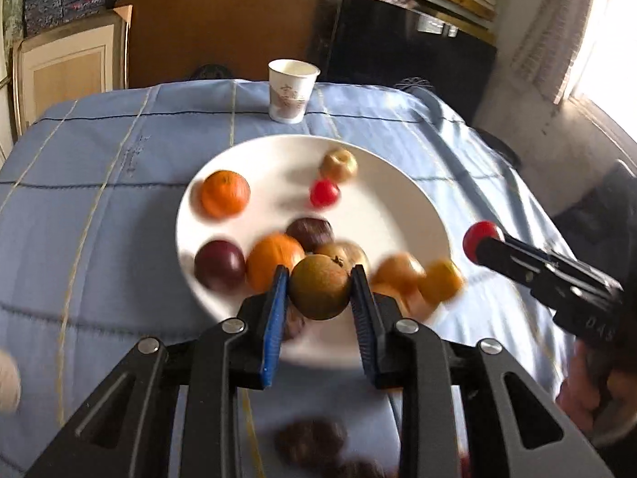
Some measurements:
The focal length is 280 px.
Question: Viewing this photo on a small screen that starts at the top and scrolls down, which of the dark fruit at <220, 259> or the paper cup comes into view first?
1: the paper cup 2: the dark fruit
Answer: 1

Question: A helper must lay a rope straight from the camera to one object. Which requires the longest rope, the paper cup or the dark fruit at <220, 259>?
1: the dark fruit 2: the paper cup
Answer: 2

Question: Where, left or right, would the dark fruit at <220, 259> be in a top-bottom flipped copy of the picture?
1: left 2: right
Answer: 1

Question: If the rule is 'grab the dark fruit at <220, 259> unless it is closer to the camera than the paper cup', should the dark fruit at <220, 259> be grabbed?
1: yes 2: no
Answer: 2

